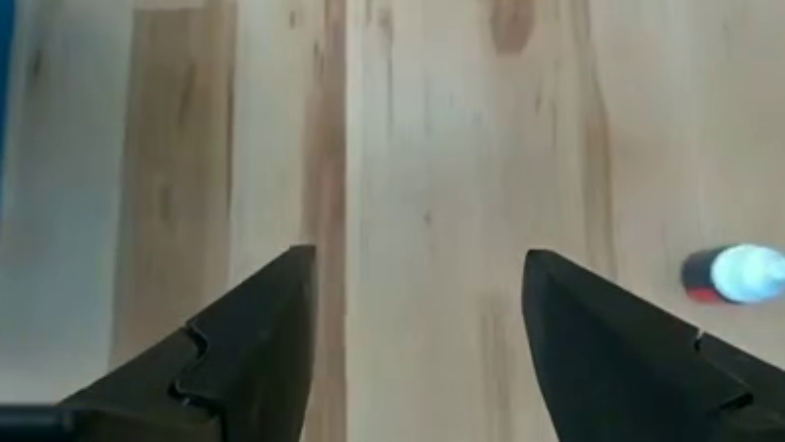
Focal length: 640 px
Prompt: Would turning the camera right swing it away from or toward the white cap at pixel [754, 272]?
a: toward
b: away from
Response: a

Prompt: If each half of the frame held a separate inventory, which half's inventory, left or right, would be missing the white cap at pixel [754, 272]?
a: right
b: left
Response: b

